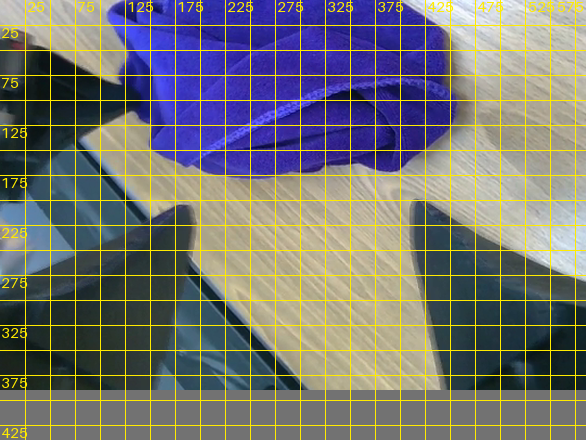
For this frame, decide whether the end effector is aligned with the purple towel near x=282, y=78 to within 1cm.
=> Nope
